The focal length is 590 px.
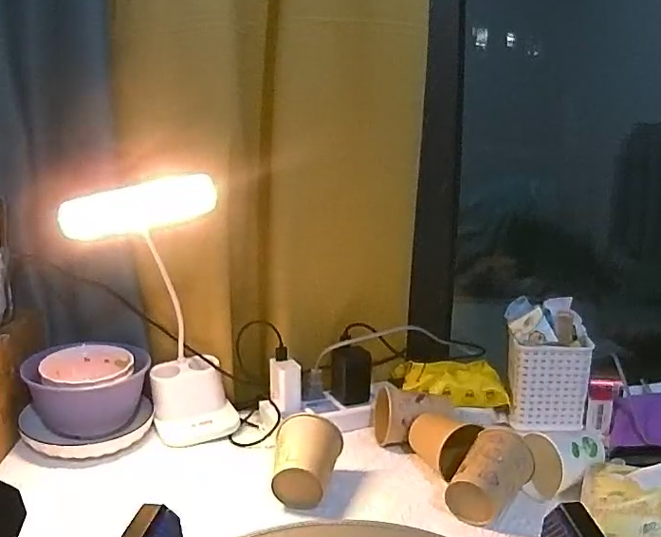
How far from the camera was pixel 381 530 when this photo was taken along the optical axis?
50.3 cm

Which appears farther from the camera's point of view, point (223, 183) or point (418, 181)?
point (418, 181)

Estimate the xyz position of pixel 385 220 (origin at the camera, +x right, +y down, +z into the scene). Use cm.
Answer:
(6.7, -6.0, 71.9)

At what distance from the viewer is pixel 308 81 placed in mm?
656

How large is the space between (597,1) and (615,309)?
0.53 metres

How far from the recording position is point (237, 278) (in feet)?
2.39

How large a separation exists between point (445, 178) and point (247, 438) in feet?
1.40

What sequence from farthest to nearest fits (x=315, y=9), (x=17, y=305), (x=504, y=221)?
(x=504, y=221), (x=17, y=305), (x=315, y=9)

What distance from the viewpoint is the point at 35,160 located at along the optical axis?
0.70 metres

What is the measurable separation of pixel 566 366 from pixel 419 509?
0.884ft

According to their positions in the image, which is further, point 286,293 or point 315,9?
point 286,293

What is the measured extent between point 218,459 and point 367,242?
317mm

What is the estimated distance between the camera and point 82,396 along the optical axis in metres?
0.60

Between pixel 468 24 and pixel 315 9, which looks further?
pixel 468 24

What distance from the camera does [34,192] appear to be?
2.336ft

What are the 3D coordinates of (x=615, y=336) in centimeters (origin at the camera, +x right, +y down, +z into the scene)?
(49.9, 10.7, 93.4)

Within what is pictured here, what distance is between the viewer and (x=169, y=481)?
58.5cm

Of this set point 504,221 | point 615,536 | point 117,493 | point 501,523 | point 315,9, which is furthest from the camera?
point 504,221

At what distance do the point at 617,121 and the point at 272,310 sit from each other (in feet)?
2.07

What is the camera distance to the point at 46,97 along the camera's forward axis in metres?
0.67

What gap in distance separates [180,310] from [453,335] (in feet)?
1.29

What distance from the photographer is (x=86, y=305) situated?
0.74 metres

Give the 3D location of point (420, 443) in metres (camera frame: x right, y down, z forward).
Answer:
(0.099, 0.191, 0.616)
